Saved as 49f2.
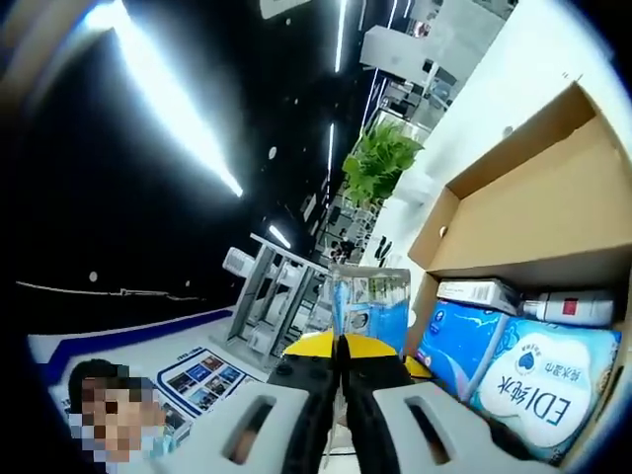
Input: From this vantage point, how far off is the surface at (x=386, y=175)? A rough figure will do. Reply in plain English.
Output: Its depth is about 68 cm.
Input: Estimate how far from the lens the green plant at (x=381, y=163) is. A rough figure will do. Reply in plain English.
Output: Its depth is about 67 cm.
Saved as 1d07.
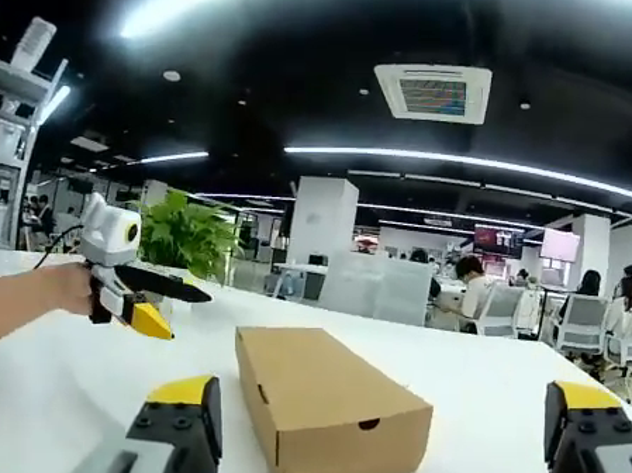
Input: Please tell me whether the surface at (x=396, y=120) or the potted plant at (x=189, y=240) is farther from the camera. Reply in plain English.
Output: The surface at (x=396, y=120) sits farther back.
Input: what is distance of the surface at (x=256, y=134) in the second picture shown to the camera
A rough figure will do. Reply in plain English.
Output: It's roughly 405 cm from the lens.
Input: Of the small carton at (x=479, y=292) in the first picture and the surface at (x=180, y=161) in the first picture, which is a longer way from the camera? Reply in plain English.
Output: The surface at (x=180, y=161) in the first picture, it's more distant.
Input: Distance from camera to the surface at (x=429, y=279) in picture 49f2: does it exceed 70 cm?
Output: No
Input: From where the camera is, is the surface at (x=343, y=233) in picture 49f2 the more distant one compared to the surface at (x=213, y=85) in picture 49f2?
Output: Yes
